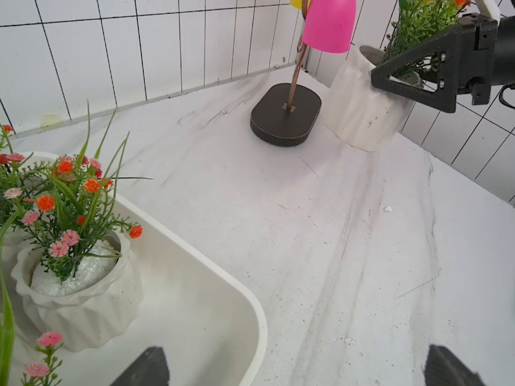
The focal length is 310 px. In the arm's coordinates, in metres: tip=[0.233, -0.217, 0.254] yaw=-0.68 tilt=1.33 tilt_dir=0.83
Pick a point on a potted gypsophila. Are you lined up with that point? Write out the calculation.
Potted gypsophila: pixel (358, 114)
Going straight down, the gripper lands: below the picture
Offset right in the picture ≈ 0.084 m
Offset up in the picture ≈ 0.253 m
Picture right, in the arm's axes = (cos(yaw), sin(yaw)) = (cos(-0.68), sin(-0.68)) = (0.778, -0.629)
Picture up, in the arm's axes = (-sin(yaw), cos(yaw)) = (0.629, 0.778)
Move = offset right · picture right + offset up · picture up = 0.084 · (0.778, -0.629) + 0.253 · (0.629, 0.778) = (0.224, 0.144) m
Goal = tip + move = (0.233, -0.217) + (0.224, 0.144) = (0.457, -0.073) m
Length of the move = √(0.224² + 0.144²) = 0.266 m
Lined up (within 0.02 m)? 0.266 ≥ 0.02, so no
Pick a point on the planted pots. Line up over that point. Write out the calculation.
Planted pots: pixel (81, 296)
Going straight down, the gripper lands: below the picture
Offset right in the picture ≈ -0.136 m
Offset up in the picture ≈ 0.092 m
Picture right, in the arm's axes = (cos(yaw), sin(yaw)) = (cos(-0.68), sin(-0.68)) = (0.778, -0.629)
Picture up, in the arm's axes = (-sin(yaw), cos(yaw)) = (0.629, 0.778)
Move = offset right · picture right + offset up · picture up = -0.136 · (0.778, -0.629) + 0.092 · (0.629, 0.778) = (-0.048, 0.157) m
Goal = tip + move = (0.233, -0.217) + (-0.048, 0.157) = (0.185, -0.060) m
Length of the move = √((-0.048)² + 0.157²) = 0.164 m
Lined up to begin with (within 0.02 m)? 0.164 ≥ 0.02, so no
